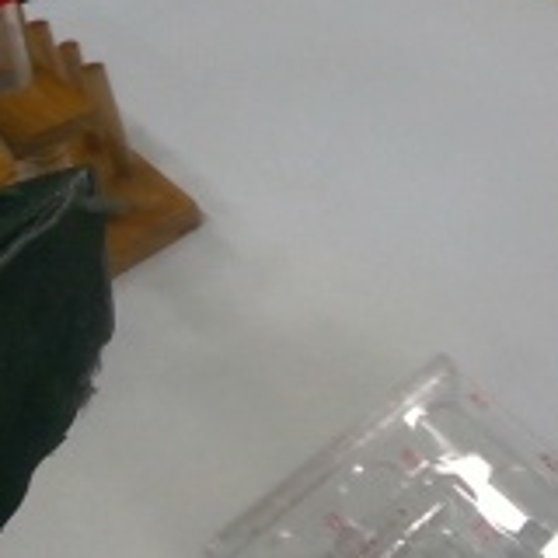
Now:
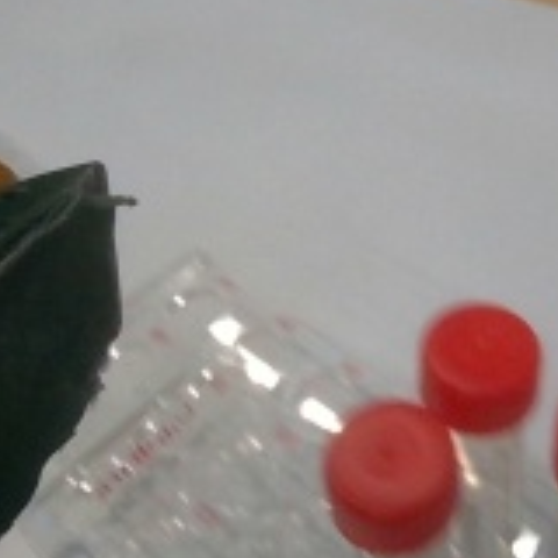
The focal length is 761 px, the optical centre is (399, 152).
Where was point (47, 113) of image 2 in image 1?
[221, 137]
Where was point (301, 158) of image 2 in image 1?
[487, 217]
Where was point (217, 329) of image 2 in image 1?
[469, 452]
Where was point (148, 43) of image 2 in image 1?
[319, 69]
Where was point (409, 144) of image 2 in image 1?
out of view
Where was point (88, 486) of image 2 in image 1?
out of view
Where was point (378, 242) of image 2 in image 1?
out of view
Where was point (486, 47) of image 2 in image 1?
out of view
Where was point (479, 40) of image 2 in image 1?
out of view
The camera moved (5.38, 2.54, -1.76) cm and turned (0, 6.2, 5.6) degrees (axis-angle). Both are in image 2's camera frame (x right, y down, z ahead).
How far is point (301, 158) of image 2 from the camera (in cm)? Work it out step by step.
Same point in image 1: (487, 217)
Lens distortion: small
Corrected for the turn = (487, 217) rotated by (0, -6.2, -5.6) degrees = (410, 212)
Disparity in x = 410 - 301 = 109 px
Pixels from centre = 410 - 399 = 11 px
Depth = (focal length × move right - pixels from centre × move ahead) / disparity = (761 × 5.38 - 11 × (-1.76)) / 109 = (4094.18 - (-19.36)) / 109 = 4113.54 / 109 = 37.7 cm
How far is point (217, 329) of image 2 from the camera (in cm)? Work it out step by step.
Same point in image 1: (469, 452)
Lens distortion: small
Corrected for the turn = (469, 452) rotated by (0, -6.2, -5.6) degrees = (415, 446)
Disparity in x = 415 - 217 = 198 px
Pixels from centre = 415 - 399 = 16 px
Depth = (focal length × move right - pixels from centre × move ahead) / disparity = (761 × 5.38 - 16 × (-1.76)) / 198 = (4094.18 - (-28.16)) / 198 = 4122.34 / 198 = 20.8 cm
